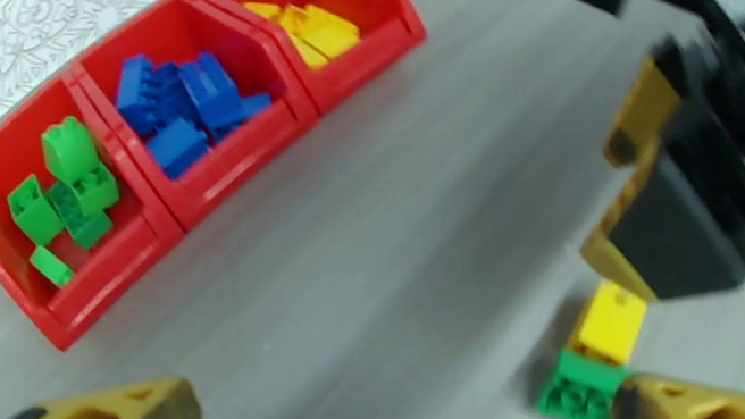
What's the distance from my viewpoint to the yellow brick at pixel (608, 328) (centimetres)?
22.6
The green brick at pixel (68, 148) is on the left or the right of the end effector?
left
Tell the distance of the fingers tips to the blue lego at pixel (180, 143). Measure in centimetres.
27.4
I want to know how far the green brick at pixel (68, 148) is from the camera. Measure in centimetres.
26.3
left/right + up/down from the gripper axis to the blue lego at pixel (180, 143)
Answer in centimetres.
15.0 left and 3.1 down
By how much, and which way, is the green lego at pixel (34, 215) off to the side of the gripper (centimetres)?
26.7 left
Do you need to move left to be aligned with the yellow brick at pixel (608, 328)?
No
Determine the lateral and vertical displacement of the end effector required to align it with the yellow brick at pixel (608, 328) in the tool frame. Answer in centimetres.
11.2 right and 8.8 down
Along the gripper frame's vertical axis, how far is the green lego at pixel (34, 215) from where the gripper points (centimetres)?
6.0 down
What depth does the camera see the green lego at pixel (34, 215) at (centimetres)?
26.9
